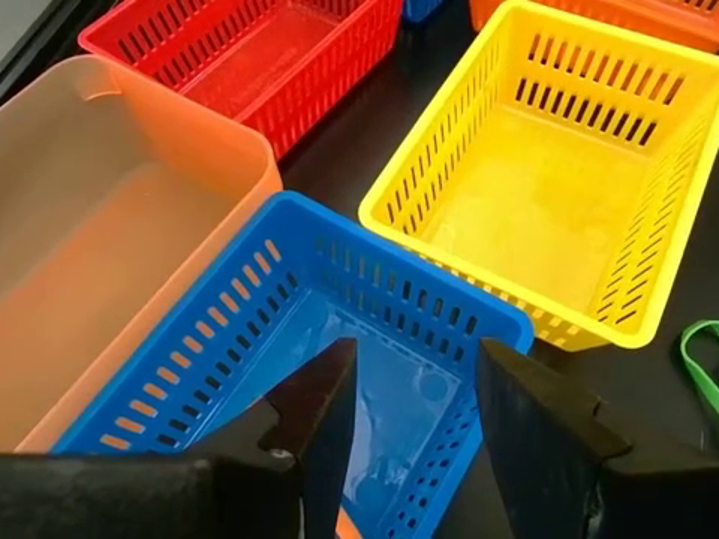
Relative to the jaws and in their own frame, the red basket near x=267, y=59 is 8 cm left, 8 cm up and 24 cm forward.
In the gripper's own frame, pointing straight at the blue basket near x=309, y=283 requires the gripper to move down.
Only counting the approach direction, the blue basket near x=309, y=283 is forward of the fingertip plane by 12 cm.
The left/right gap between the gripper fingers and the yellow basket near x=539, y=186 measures 8 cm right.
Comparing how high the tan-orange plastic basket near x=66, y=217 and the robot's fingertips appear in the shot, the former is higher.
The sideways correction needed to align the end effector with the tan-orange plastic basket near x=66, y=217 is 17 cm left.
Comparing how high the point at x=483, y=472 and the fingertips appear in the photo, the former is lower.
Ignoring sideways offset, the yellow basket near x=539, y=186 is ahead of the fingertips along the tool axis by 16 cm.
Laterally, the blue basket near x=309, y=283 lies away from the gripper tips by 4 cm left.
